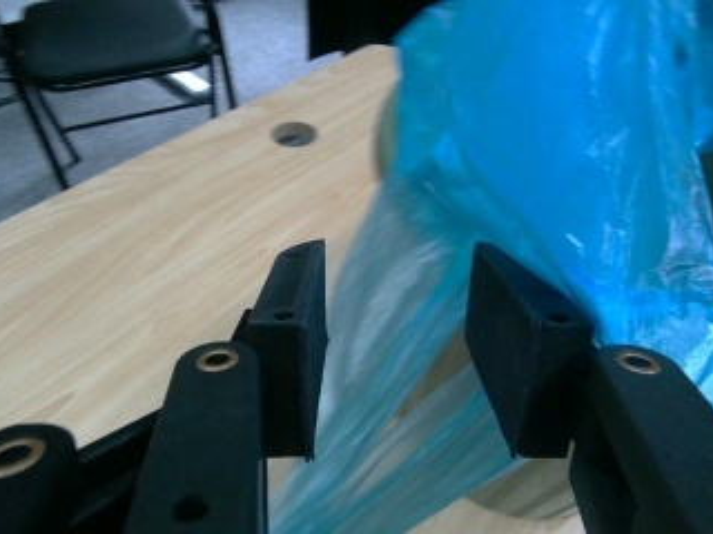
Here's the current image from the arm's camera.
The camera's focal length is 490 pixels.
Along the camera's viewing axis, the surface at (315,325) is 85 mm out.
The Euclidean distance from the surface at (315,325) to the surface at (63,328) measures 337 mm.
The distance separating the surface at (128,310) and the surface at (493,366) is roughly 337 mm.
The photo places the surface at (493,366) at a depth of 89 mm.
